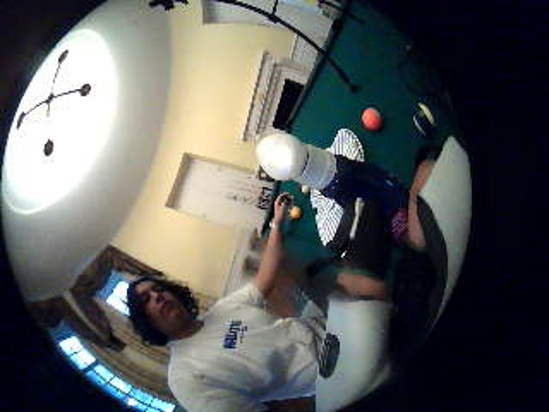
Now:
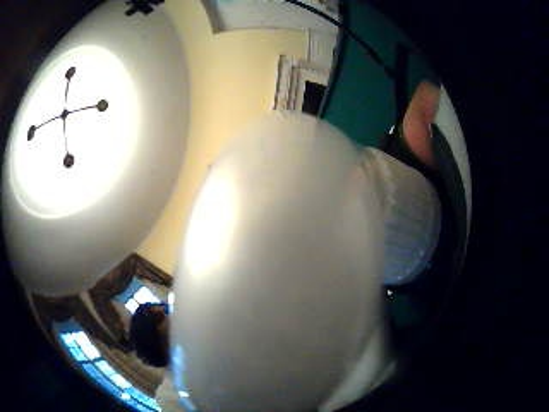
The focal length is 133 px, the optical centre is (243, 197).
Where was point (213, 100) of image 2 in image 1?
[192, 88]
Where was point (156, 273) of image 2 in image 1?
[135, 265]
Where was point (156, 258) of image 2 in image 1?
[132, 249]
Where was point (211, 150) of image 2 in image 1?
[187, 138]
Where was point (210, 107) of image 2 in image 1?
[188, 94]
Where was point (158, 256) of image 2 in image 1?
[133, 247]
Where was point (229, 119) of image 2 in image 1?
[206, 108]
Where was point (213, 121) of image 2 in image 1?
[190, 108]
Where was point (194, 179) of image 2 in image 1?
[168, 167]
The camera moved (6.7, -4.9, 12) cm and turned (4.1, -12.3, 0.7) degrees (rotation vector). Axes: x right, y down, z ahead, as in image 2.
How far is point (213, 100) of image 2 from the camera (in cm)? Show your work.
Match in image 1: (192, 88)
Lens distortion: too large to triangulate
Estimated depth: about 313.1 cm
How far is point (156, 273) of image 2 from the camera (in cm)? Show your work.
Match in image 1: (135, 265)
Lens distortion: too large to triangulate
Estimated depth: about 208.8 cm
